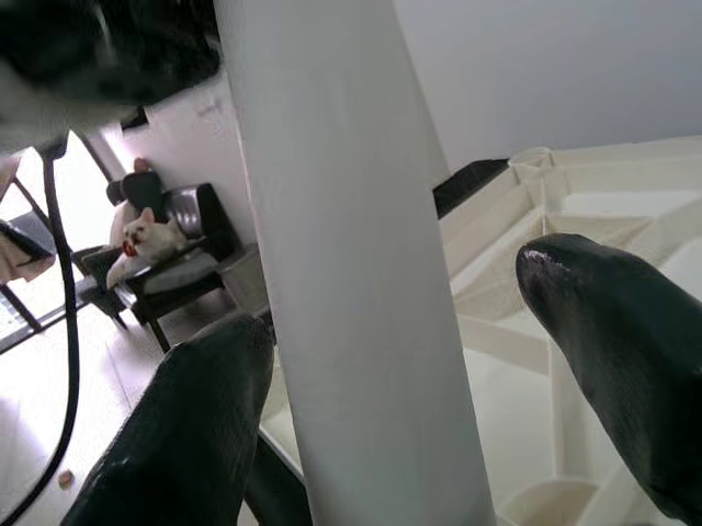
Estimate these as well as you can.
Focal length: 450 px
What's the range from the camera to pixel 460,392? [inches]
3.4
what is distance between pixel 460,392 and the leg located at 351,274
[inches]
1.3
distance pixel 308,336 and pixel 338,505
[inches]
1.3
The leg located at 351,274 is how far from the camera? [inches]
3.3
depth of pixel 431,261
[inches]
3.4
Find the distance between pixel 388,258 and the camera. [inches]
3.3
